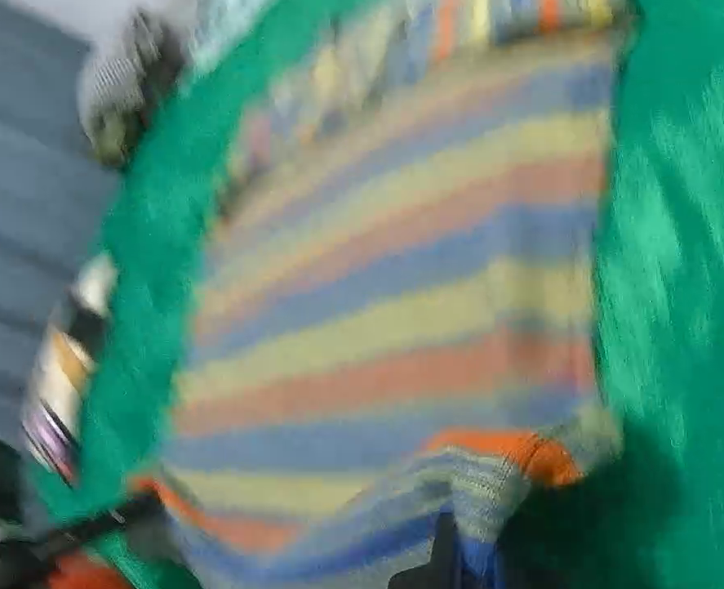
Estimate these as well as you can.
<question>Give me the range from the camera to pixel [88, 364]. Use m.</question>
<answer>Close to 0.811 meters.</answer>
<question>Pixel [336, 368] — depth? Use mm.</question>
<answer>It's 238 millimeters away.</answer>
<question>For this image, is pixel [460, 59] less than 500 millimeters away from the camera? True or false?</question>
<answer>true</answer>
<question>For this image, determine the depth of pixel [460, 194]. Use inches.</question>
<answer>It's roughly 8.7 inches from the lens.</answer>
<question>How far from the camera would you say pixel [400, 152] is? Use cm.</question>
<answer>Depth: 27.8 centimeters.</answer>
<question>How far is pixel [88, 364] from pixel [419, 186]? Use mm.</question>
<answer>Estimated: 788 millimeters.</answer>
